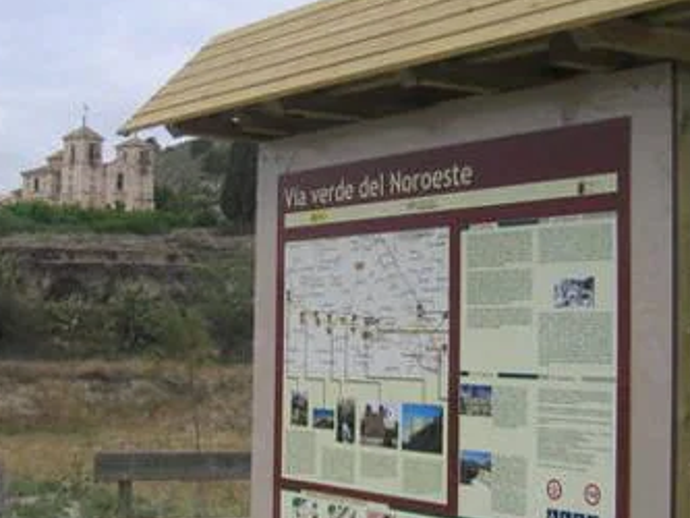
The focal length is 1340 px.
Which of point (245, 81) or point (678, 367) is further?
point (245, 81)

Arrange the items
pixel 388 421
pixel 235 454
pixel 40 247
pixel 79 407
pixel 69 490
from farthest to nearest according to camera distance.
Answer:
1. pixel 40 247
2. pixel 79 407
3. pixel 69 490
4. pixel 235 454
5. pixel 388 421

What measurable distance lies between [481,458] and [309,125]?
1858 mm

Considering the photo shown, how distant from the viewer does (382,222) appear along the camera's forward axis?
535 cm

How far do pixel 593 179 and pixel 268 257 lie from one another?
2.04 m

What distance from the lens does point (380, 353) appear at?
5.26 m

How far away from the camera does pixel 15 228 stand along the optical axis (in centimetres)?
6314

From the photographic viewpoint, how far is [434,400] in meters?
4.95

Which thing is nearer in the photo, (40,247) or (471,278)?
(471,278)

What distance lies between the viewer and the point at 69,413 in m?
34.9

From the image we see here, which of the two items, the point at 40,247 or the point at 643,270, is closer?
the point at 643,270

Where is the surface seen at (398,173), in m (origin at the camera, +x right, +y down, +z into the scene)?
(0.21, -0.34, 5.31)

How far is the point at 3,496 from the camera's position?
41.6 ft

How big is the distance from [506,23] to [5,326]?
4450 centimetres

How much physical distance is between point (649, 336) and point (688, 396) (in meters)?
0.22

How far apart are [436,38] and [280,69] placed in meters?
1.05

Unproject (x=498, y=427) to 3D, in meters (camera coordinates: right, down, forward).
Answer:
(0.53, 0.58, 4.63)

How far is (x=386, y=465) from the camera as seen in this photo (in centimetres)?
517

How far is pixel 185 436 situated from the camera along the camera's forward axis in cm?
2925

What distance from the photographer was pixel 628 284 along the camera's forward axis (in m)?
4.26

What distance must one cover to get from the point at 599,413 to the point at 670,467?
0.30 metres

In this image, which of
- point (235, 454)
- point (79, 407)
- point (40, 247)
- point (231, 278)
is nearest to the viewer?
point (235, 454)

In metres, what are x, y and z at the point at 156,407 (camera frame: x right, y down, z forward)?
(-5.27, 4.14, 37.19)
